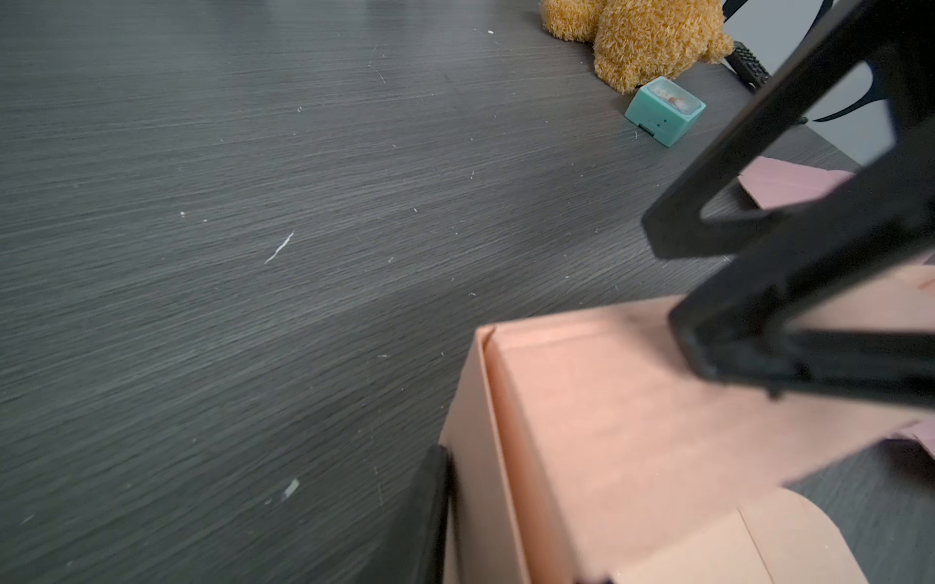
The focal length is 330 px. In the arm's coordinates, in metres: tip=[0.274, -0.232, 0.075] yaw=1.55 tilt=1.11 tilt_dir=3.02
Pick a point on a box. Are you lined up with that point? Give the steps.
Box: pixel (625, 465)
Spot straight below the gripper: (476, 467)
Gap right in the picture: about 0.014 m
Gap up in the picture: about -0.006 m
Picture right, in the arm's axes = (cos(yaw), sin(yaw)) = (cos(1.55), sin(1.55)) = (0.021, 1.000)
Picture up, in the arm's axes = (-sin(yaw), cos(yaw)) = (-1.000, 0.021)
Move = gap right * picture right + gap up * picture up = 0.014 * (0.021, 1.000) + (-0.006) * (-1.000, 0.021) = (0.006, 0.014) m
Goal = tip + move = (0.274, -0.232) + (0.006, 0.014) = (0.280, -0.218) m
Length of the move = sqrt(0.006^2 + 0.014^2) = 0.015 m
Lined up (within 0.02 m)? 0.015 < 0.02, so yes
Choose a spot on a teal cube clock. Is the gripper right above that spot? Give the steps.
Teal cube clock: pixel (663, 110)
Spot straight below the gripper: (476, 467)
Gap right in the picture: about 0.200 m
Gap up in the picture: about 0.310 m
Picture right, in the arm's axes = (cos(yaw), sin(yaw)) = (cos(1.55), sin(1.55)) = (0.021, 1.000)
Picture up, in the arm's axes = (-sin(yaw), cos(yaw)) = (-1.000, 0.021)
Move = gap right * picture right + gap up * picture up = 0.200 * (0.021, 1.000) + 0.310 * (-1.000, 0.021) = (-0.306, 0.207) m
Goal = tip + move = (0.274, -0.232) + (-0.306, 0.207) = (-0.032, -0.025) m
Length of the move = sqrt((-0.306)^2 + 0.207^2) = 0.369 m
Lined up (within 0.02 m)? 0.369 >= 0.02, so no
